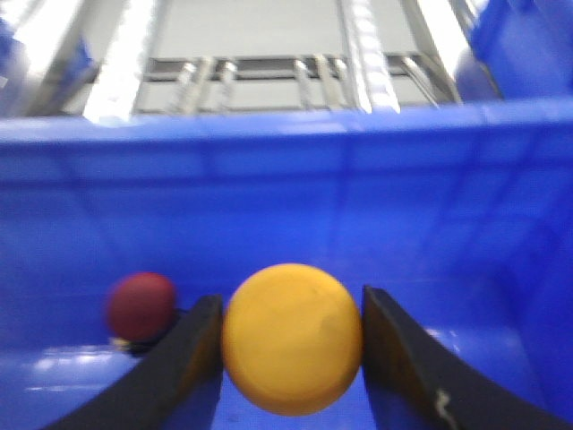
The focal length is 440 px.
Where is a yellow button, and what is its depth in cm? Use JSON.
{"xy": [291, 338], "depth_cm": 10.4}
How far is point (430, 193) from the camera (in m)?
0.23
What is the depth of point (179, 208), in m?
0.23
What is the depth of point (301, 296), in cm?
11.0
